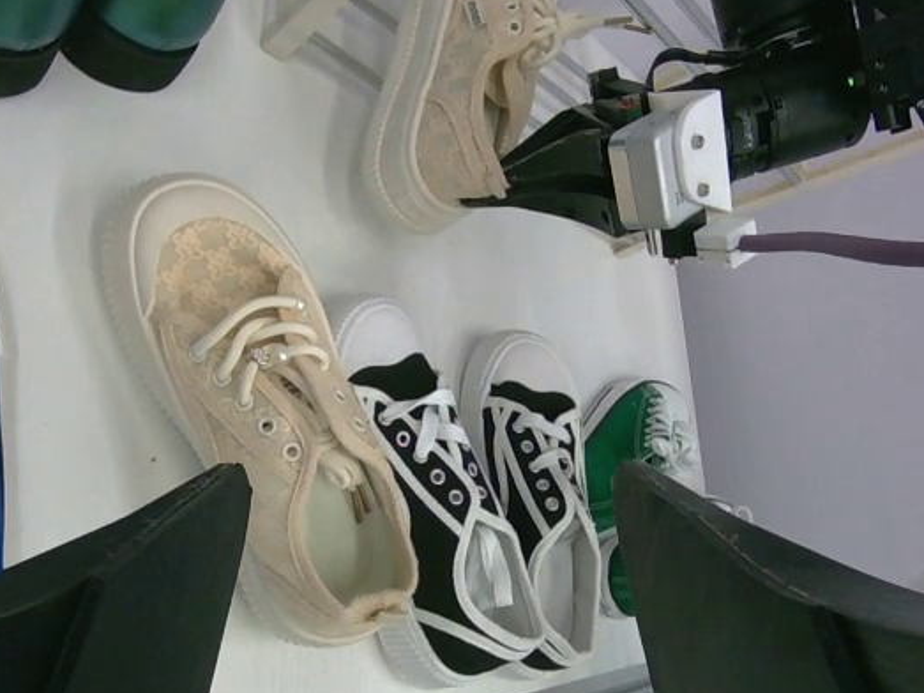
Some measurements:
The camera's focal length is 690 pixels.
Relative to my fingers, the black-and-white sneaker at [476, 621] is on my right.
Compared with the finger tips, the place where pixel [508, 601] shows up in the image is lower.
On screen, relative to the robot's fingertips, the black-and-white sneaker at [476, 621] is lower.
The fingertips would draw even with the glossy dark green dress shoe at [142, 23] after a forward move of 0.272m.
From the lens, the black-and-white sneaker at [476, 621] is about 0.378m away.
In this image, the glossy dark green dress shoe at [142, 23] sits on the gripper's left.
